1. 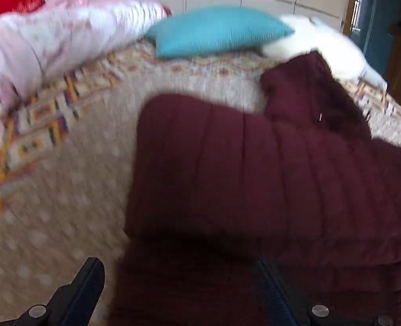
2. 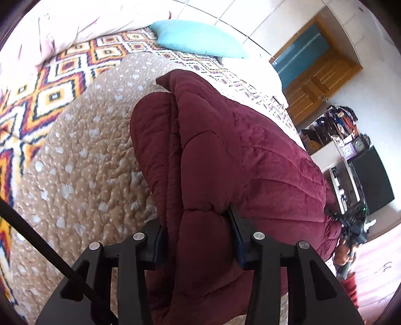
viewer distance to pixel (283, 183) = 187 mm
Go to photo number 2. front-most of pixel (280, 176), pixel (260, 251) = pixel (260, 251)
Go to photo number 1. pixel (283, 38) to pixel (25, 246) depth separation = 495 mm
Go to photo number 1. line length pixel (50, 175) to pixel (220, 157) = 209 mm
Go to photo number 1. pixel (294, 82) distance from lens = 415 mm
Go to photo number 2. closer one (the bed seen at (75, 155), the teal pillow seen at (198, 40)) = the bed
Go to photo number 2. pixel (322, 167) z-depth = 1388 mm
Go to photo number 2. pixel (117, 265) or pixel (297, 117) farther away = pixel (297, 117)
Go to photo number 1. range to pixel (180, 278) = 159 mm
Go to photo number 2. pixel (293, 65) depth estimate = 2135 mm
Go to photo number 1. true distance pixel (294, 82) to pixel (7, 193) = 489 mm
